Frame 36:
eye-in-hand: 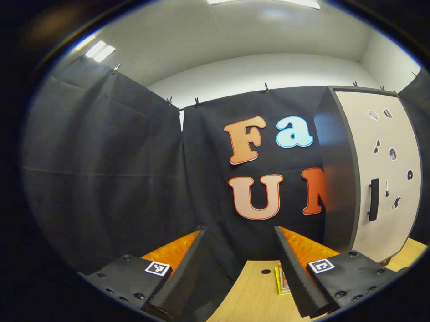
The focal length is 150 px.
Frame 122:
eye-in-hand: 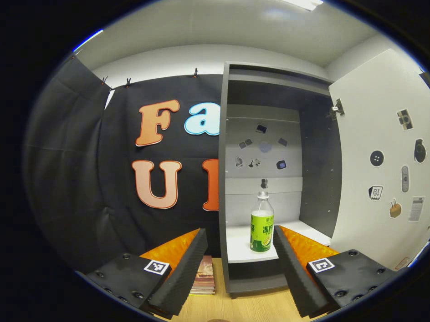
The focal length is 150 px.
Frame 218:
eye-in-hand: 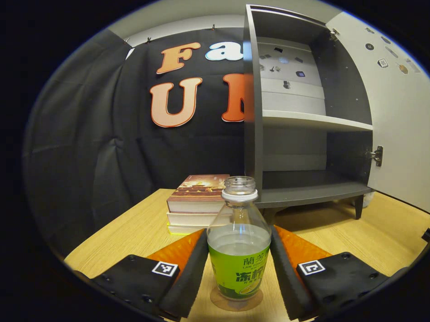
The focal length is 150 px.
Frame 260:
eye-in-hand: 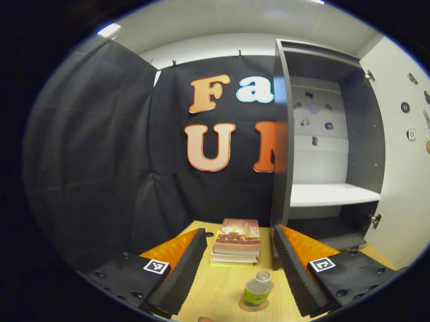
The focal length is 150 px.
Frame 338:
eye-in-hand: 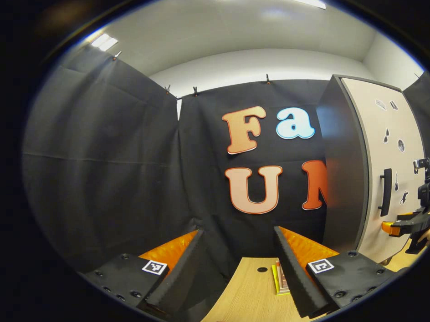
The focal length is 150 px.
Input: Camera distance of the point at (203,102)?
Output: Close to 39.0 in.
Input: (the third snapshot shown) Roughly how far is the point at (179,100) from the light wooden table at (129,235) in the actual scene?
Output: It's about 28.5 in.
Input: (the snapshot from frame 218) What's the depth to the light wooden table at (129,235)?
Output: It's 12.6 in away.
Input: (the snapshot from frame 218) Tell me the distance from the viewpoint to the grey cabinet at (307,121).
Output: 10.1 in, roughly.
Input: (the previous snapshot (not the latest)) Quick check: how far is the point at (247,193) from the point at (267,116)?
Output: My estimate is 20.1 in.
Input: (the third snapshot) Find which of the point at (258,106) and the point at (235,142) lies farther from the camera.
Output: The point at (235,142) is the more distant one.
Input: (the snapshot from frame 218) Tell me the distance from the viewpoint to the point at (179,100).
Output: 28.0 in or so.
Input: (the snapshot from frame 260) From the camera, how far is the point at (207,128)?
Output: Roughly 33.7 in from the viewpoint.
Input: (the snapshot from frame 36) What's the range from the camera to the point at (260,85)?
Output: 38.0 in.
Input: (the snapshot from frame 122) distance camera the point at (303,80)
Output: Around 13.6 in.
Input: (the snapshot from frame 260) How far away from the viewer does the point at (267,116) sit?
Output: Its depth is about 29.7 in.
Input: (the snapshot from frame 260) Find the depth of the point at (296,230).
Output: That's 17.7 in.
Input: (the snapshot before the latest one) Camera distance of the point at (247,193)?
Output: Its depth is about 30.9 in.
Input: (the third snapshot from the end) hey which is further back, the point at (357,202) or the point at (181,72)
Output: I think the point at (181,72).
